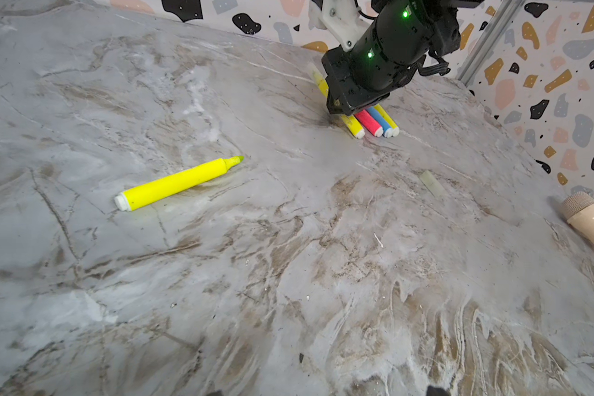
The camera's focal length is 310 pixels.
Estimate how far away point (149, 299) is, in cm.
22.0
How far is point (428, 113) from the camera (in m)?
0.584
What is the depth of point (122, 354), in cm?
19.5
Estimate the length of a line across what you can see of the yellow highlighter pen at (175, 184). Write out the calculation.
Real size: about 11.7 cm
Edge pixels: (116, 205), (241, 162)
Size in pixels = sqrt((241 - 116)^2 + (205 - 162)^2) = 132 px
